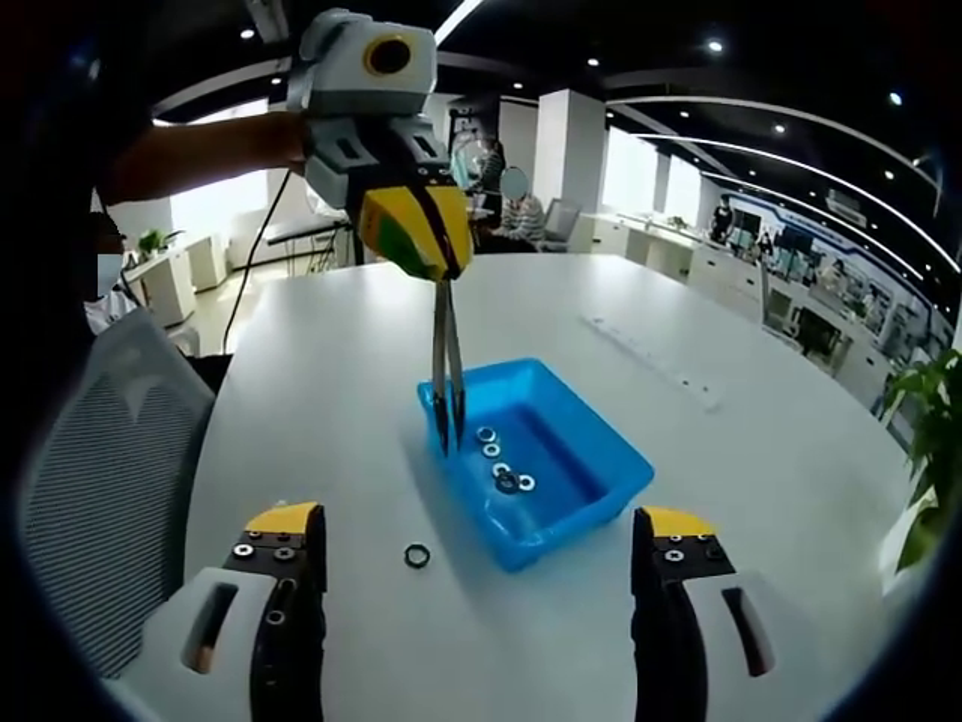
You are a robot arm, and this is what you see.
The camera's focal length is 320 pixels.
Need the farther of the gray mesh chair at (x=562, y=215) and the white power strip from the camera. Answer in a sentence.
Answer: In terms of distance to the camera, between the gray mesh chair at (x=562, y=215) and the white power strip the larger belongs to the gray mesh chair.
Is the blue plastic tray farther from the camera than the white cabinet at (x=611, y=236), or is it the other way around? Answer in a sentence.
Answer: As for the blue plastic tray and the white cabinet at (x=611, y=236), the farther away is the white cabinet.
